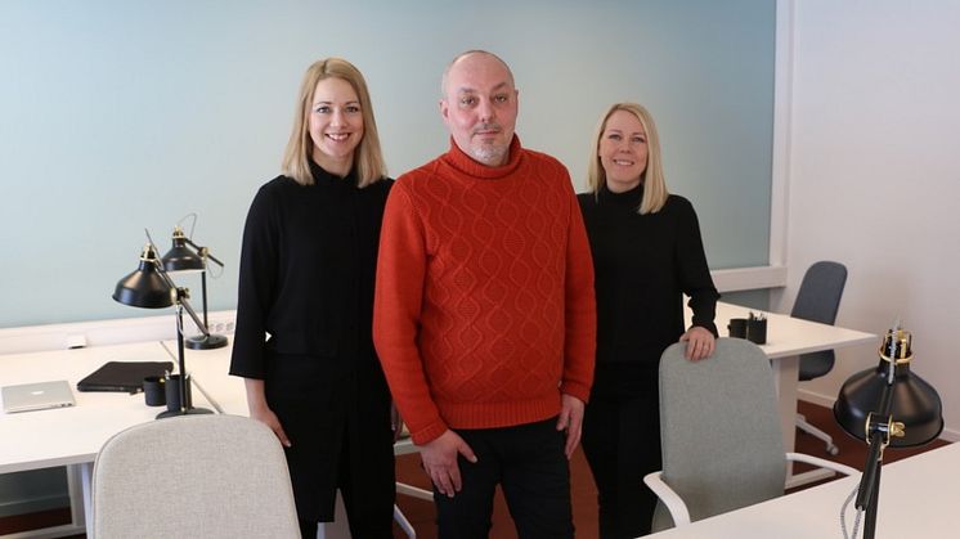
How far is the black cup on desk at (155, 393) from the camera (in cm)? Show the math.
Opposite edges: (154, 375), (154, 407)
Actual span ≈ 9.2 cm
Apparent span = 407 - 375 = 32 px
Focal length ≈ 860 px
Distance from the camera = focal length · actual span / apparent span = 860 · 9.2 / 32 = 247.2 cm
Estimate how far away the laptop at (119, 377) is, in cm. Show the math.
Opposite edges: (76, 388), (173, 364)
Actual span ≈ 32.1 cm
Apparent span = √((173 - 76)² + (388 - 364)²) = 100 px
Distance from the camera = focal length · actual span / apparent span = 860 · 32.1 / 100 = 276.1 cm
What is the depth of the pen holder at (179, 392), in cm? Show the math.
Opposite edges: (179, 373), (179, 411)
Actual span ≈ 10.5 cm
Apparent span = 411 - 373 = 38 px
Distance from the camera = focal length · actual span / apparent span = 860 · 10.5 / 38 = 237.6 cm
